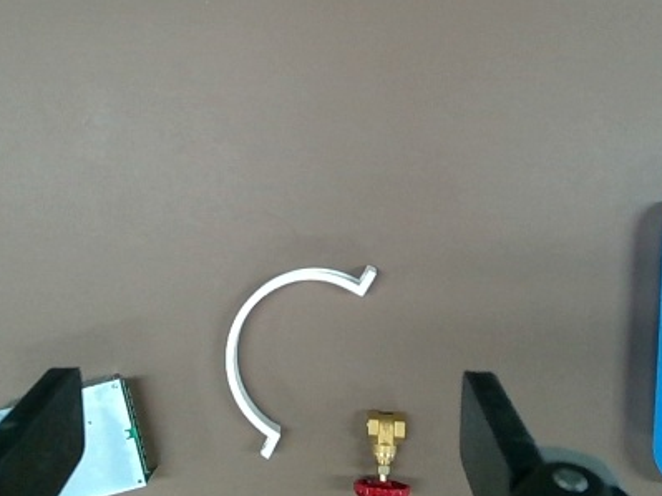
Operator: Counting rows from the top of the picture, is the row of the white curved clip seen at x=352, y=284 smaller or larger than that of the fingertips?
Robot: Smaller.
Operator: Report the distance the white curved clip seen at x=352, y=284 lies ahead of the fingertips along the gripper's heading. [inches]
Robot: Around 16.6 in.
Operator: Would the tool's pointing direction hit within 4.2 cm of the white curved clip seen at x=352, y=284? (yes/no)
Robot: No.
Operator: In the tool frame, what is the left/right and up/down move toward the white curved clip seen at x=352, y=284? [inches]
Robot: Right 1.8 in and down 3.4 in.
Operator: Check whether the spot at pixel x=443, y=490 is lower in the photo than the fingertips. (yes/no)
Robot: Yes.
